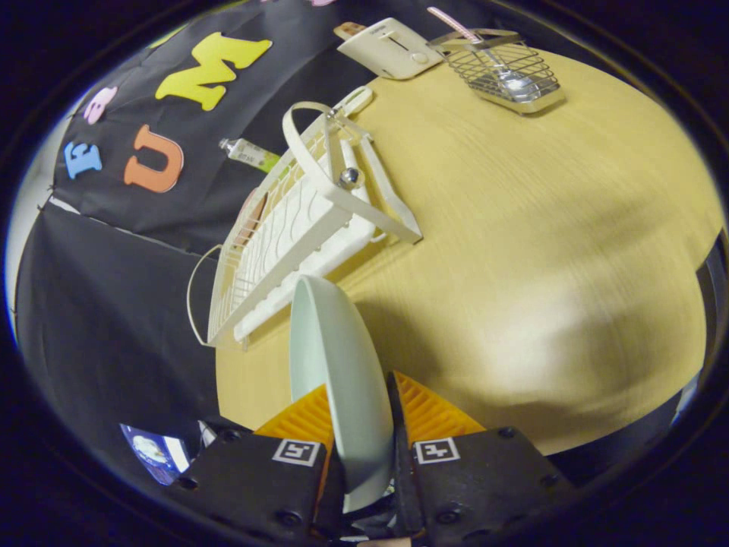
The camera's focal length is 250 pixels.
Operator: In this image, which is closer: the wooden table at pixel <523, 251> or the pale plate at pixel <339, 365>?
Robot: The pale plate sits closer.
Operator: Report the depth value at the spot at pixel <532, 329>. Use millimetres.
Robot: Roughly 105mm from the viewpoint.
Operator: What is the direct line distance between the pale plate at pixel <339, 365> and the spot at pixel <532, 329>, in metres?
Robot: 0.101m or so.
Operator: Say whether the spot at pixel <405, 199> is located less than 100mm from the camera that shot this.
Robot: Nope
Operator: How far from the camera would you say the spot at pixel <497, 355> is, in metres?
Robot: The camera is 0.114m from the spot at pixel <497, 355>.
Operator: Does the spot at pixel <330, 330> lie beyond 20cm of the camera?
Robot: Nope
